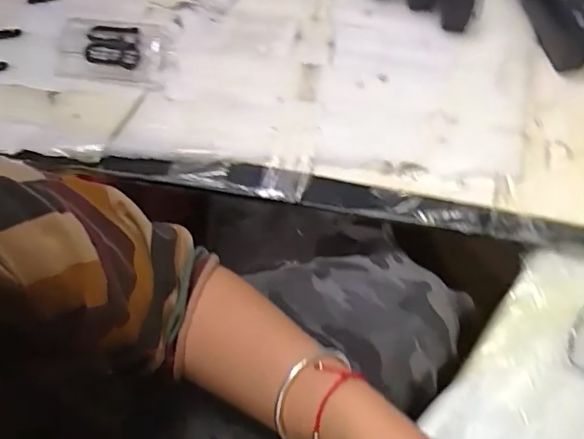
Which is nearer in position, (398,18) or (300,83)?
(300,83)

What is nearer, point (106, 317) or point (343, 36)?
point (106, 317)

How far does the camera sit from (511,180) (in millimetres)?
412

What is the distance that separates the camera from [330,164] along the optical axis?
0.419 m

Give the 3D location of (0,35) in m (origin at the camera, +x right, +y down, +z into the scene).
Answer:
(-0.281, -0.178, 0.491)

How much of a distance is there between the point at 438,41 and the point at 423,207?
18.3 centimetres

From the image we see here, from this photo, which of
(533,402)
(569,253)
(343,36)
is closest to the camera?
(533,402)

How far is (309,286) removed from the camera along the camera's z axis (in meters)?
0.400

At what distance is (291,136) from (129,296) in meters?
0.195

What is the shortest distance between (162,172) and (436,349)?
0.840 ft

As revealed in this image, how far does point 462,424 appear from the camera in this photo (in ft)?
1.077

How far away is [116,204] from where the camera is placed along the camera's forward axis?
0.360 meters

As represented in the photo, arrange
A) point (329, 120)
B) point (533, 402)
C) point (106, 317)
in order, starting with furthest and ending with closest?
point (329, 120) → point (533, 402) → point (106, 317)

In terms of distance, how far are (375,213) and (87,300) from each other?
22.1 centimetres

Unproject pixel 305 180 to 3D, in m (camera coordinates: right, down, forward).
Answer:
(0.011, -0.032, 0.414)

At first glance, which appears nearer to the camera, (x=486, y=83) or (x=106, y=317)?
(x=106, y=317)

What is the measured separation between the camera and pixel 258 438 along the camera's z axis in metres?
0.407

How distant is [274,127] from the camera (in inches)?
16.89

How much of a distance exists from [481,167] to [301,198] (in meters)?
0.150

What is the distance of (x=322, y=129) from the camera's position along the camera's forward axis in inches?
17.05

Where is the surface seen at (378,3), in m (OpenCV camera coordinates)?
(0.088, -0.219, 0.516)

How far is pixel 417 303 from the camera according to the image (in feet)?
1.226

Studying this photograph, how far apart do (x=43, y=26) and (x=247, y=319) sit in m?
0.360
